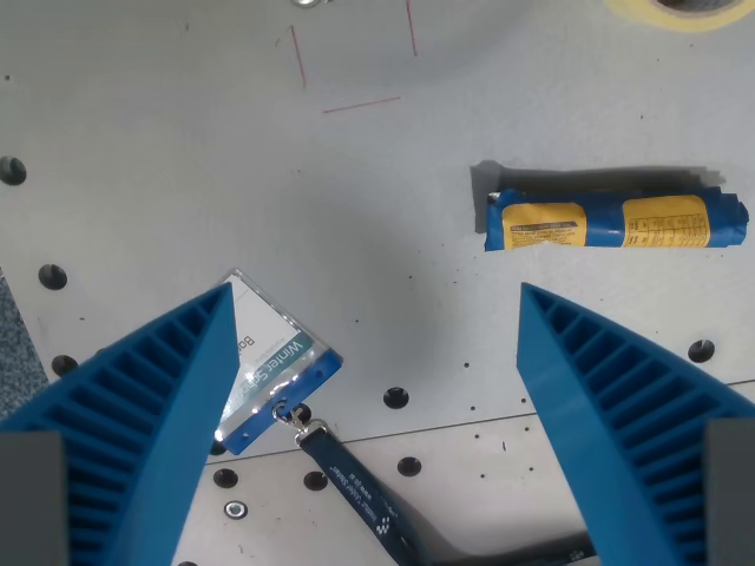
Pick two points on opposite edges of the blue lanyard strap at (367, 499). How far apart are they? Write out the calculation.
Actual span ≈ 2.6 cm
Edge pixels: (356, 510), (383, 487)
Apparent span = √((383 − 356)² + (510 − 487)²) = 35 px
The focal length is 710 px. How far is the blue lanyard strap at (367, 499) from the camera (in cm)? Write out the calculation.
Distance = focal length × actual span / apparent span = 710 × 2.6 / 35 = 52.7 cm
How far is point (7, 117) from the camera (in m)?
0.418
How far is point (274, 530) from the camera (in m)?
0.553
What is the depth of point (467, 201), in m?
0.445
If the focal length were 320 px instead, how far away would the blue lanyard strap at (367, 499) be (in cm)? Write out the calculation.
Distance = focal length × actual span / apparent span = 320 × 2.6 / 35 = 23.8 cm
